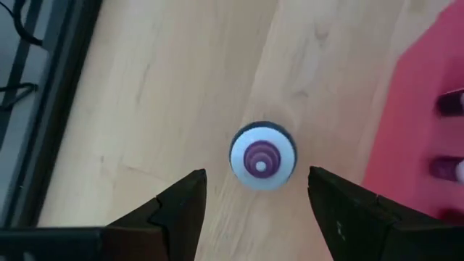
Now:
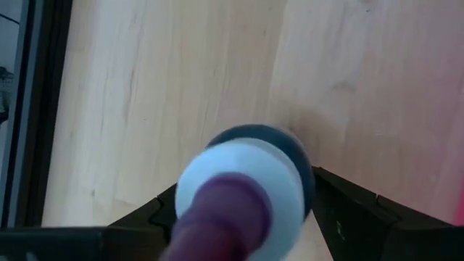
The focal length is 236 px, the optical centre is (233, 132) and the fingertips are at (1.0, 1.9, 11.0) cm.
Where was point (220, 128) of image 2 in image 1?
[214, 116]
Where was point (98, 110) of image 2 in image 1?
[115, 94]
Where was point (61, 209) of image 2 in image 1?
[70, 172]
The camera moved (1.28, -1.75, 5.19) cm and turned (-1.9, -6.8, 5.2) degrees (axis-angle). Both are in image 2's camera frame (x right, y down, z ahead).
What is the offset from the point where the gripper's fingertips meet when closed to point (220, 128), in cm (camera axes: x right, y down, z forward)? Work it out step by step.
Match in image 1: (214, 116)
Lens distortion: small
Corrected for the turn = (214, 116) rotated by (1.9, 6.8, -5.2) degrees = (240, 109)
Shift in x = 240 - 220 = 20 px
Pixels from centre = 240 - 233 = 7 px
Depth = (focal length * move right - pixels from centre * move ahead) / shift = (236 * 1.28 - 7 * 5.19) / 20 = (302.08 - 36.33) / 20 = 265.75 / 20 = 13.3 cm
Right of the camera = (x - centre x) * depth / focal length = (220 - 233) * 13.3 / 236 = -0.7 cm
Down from the camera = (y - centre y) * depth / focal length = (128 - 132) * 13.3 / 236 = -0.2 cm
From the fingertips = (right, down, depth) - fingertips = (-0.7, -0.2, 13.3) - (1.0, 1.9, 11.0) = (-1.7, -2.1, 2.3) cm
Is that point where the fingertips would close? no
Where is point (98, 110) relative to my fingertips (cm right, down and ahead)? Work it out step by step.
Match in image 1: (115, 94)
Lens distortion: small
Corrected for the turn = (115, 94) rotated by (1.9, 6.8, -5.2) degrees = (145, 97)
Shift in x = 145 - 98 = 47 px
Pixels from centre = 145 - 233 = -88 px
Depth = (focal length * move right - pixels from centre * move ahead) / shift = (236 * 1.28 - (-88) * 5.19) / 47 = (302.08 - (-456.72)) / 47 = 758.8 / 47 = 16.1 cm
Right of the camera = (x - centre x) * depth / focal length = (98 - 233) * 16.1 / 236 = -9.2 cm
Down from the camera = (y - centre y) * depth / focal length = (110 - 132) * 16.1 / 236 = -1.5 cm
From the fingertips = (right, down, depth) - fingertips = (-9.2, -1.5, 16.1) - (1.0, 1.9, 11.0) = (-10.2, -3.4, 5.1) cm
Is that point where the fingertips would close? no
